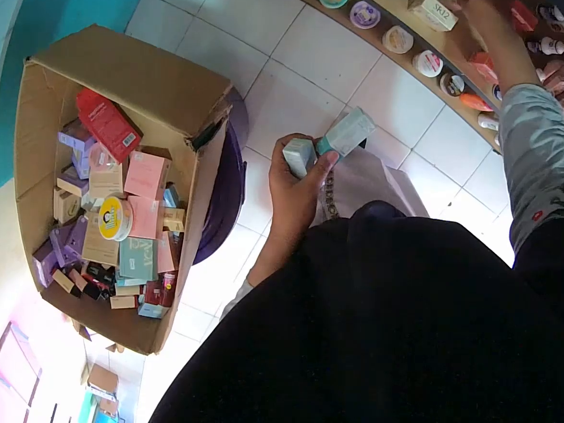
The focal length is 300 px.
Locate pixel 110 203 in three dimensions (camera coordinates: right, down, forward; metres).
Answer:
(-0.349, -0.010, 0.522)

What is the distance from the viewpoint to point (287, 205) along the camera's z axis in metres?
0.346

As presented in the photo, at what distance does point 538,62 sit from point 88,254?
0.972 metres

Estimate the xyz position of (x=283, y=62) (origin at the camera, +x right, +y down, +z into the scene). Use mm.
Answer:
(-14, -471, 863)

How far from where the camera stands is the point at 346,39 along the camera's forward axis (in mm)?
801

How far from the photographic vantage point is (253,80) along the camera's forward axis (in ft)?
2.943

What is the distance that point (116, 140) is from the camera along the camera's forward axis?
0.477 metres

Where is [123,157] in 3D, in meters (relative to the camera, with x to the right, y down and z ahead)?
(-0.307, -0.093, 0.497)

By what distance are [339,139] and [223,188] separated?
32.0 cm

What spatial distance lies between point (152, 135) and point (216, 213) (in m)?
0.210

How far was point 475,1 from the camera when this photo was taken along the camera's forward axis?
252 mm

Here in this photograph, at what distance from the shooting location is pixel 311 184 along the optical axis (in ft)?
1.120

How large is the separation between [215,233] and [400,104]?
0.742 metres

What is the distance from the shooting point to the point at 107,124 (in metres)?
0.464

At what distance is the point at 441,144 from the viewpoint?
966mm

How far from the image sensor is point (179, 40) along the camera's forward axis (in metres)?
0.814
